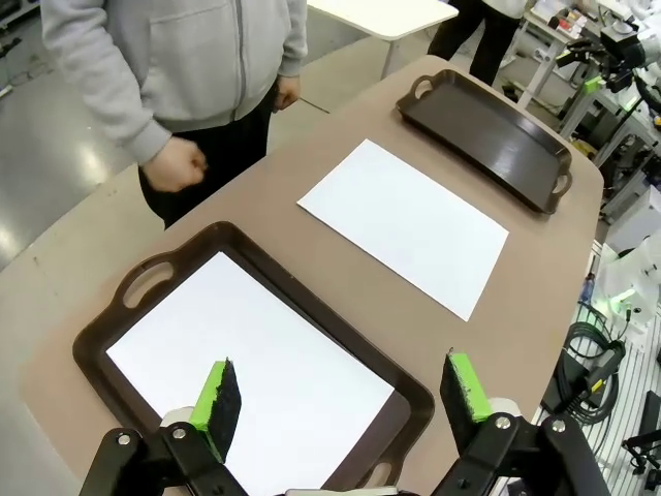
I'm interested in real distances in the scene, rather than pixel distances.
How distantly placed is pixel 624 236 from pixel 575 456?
232.4cm

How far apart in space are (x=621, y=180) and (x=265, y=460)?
263.7 cm

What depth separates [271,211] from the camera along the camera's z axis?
1.846ft

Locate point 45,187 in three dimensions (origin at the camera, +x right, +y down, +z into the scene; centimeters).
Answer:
(-146.6, -31.9, 152.4)

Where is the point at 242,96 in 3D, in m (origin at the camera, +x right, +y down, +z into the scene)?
(-0.153, -0.272, 0.615)

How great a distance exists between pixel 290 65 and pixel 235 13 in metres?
0.293

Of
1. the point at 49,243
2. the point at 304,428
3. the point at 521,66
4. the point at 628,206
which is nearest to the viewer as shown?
the point at 304,428

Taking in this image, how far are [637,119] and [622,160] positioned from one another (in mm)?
622

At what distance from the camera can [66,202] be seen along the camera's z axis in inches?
59.04

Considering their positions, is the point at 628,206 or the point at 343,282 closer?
the point at 343,282

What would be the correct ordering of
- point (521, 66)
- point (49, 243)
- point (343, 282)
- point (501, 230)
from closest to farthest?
1. point (343, 282)
2. point (501, 230)
3. point (49, 243)
4. point (521, 66)

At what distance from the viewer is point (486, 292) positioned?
21.61 inches

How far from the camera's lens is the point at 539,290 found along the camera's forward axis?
1.865ft

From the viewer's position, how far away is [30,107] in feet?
5.975

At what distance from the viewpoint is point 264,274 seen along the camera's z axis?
502 millimetres

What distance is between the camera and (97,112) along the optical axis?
0.435m

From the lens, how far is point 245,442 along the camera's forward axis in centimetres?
38.7

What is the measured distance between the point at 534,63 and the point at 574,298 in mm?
3826

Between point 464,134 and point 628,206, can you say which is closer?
point 464,134

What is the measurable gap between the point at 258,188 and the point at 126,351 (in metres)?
0.317

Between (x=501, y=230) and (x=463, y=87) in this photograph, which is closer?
(x=501, y=230)

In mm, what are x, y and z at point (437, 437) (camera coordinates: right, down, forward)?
(142, 244, 425)

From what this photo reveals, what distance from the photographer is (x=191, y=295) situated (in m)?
0.469
